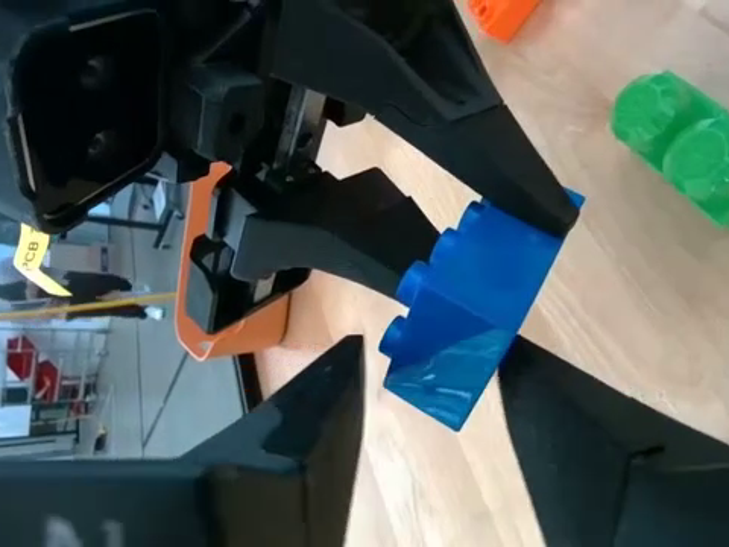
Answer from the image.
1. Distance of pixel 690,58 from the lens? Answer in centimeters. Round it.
20 centimeters.
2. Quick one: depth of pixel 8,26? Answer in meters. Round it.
I'd estimate 0.09 meters.
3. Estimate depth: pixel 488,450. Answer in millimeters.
It's 271 millimeters away.
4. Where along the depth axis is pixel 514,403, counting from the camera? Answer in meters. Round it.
Somewhere near 0.10 meters.
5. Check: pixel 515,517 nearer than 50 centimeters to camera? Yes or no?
yes
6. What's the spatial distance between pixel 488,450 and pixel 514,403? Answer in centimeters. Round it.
It's about 19 centimeters.
